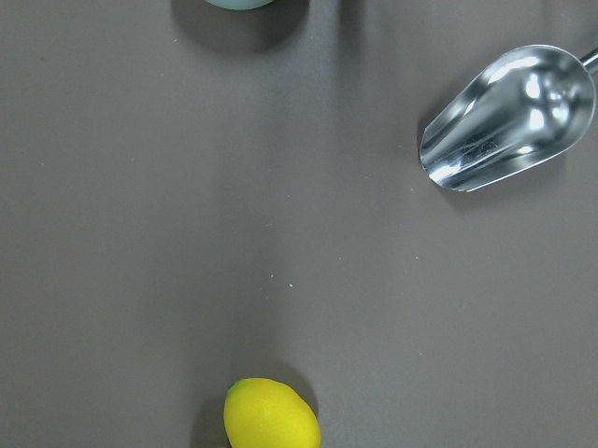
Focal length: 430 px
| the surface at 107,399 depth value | 39.5 centimeters. |
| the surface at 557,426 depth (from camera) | 38.5 centimeters. |
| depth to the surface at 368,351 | 39.3 centimeters. |
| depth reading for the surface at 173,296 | 40.1 centimeters. |
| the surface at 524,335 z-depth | 39.1 centimeters. |
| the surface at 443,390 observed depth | 38.9 centimeters. |
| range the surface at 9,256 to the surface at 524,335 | 48.3 centimeters. |
